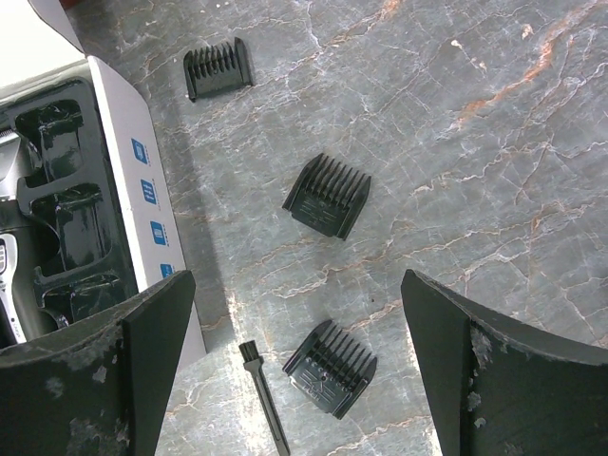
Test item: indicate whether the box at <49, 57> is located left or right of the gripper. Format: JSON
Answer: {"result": "left"}
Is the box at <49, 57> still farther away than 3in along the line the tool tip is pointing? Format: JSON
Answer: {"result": true}
